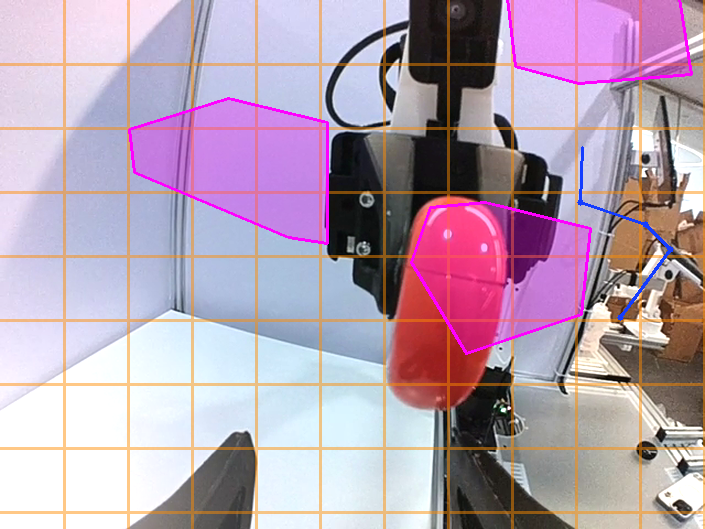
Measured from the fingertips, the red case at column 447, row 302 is 2.1in away.
